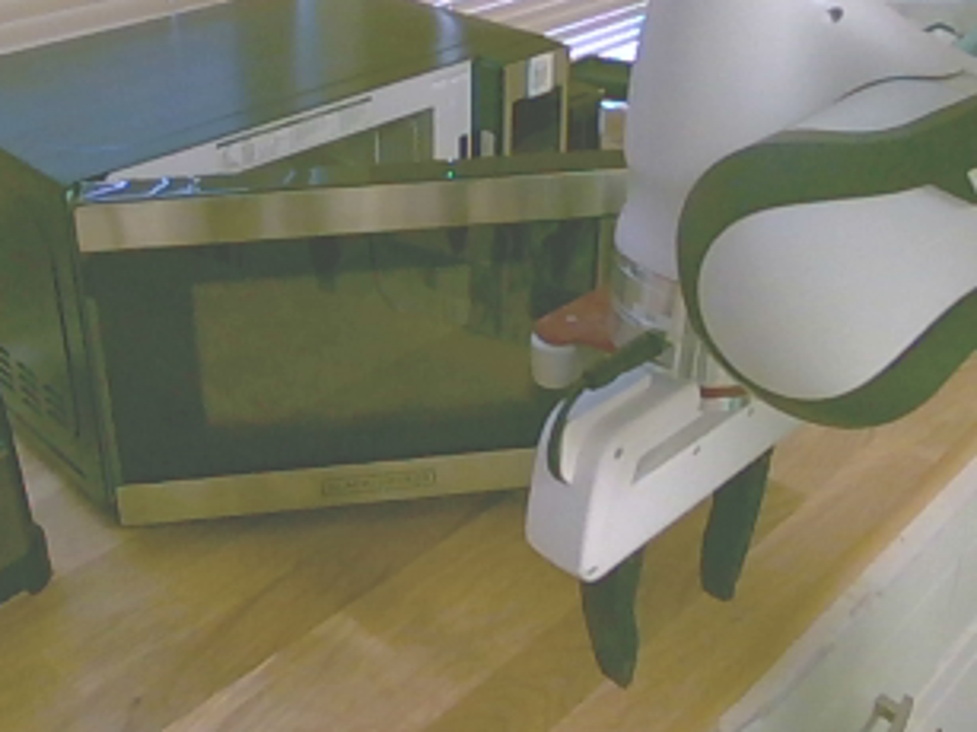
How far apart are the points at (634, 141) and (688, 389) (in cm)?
11.0
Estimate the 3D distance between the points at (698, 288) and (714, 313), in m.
0.01
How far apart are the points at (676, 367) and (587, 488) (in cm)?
6.5
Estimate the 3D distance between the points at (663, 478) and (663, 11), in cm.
20.2
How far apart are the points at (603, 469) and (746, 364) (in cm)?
12.0
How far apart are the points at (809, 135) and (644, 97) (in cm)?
11.4
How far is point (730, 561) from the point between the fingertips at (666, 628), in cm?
4.8
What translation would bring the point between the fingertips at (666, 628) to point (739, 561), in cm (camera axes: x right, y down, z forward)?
4.0, -3.1, 0.9
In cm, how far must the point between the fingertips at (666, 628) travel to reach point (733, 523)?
6.3
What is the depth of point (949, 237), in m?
0.36
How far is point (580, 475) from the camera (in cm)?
51.5
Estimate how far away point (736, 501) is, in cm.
63.8
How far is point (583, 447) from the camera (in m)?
0.51
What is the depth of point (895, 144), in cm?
37.2
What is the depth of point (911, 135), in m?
0.37
